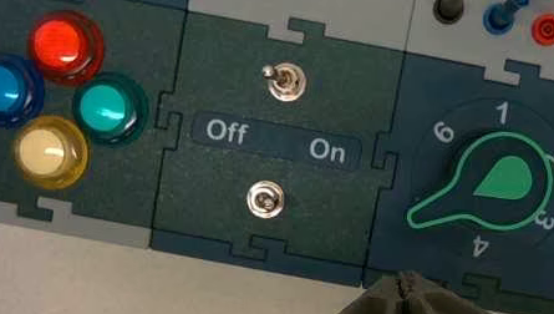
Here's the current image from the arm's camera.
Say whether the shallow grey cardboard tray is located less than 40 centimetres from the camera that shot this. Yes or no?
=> can't see any shallow grey cardboard tray
What is the distance between the camera and the point at <212, 28>? (Unit: centimetres) Just the number.
=> 24.5
At which pixel can you see the green knob, and how far away, in centimetres?
=> <479, 187>, 21.6 centimetres
